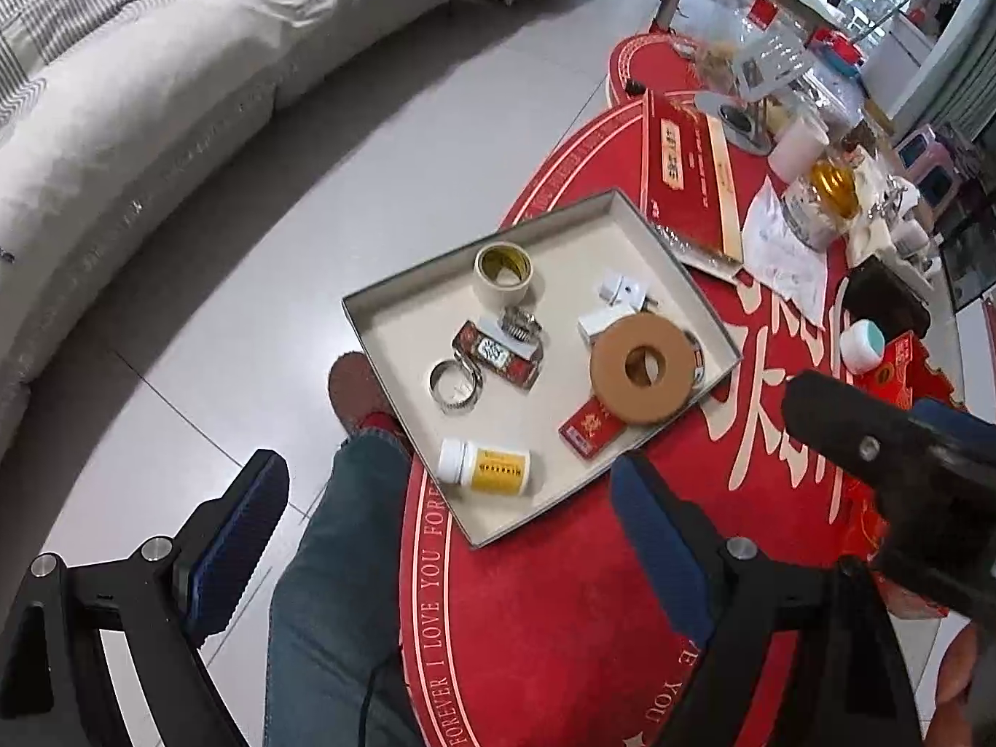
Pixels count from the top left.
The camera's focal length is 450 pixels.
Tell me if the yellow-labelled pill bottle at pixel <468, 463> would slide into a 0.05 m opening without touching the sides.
Yes.
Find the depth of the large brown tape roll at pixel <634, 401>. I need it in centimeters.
30.8 cm.
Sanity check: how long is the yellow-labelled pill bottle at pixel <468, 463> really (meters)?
0.061 m.
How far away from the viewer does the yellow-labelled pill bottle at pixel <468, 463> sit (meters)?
0.289 m.
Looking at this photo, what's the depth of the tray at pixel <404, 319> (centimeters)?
36.7 cm.
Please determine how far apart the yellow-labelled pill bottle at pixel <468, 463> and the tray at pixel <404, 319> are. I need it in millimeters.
134 mm.
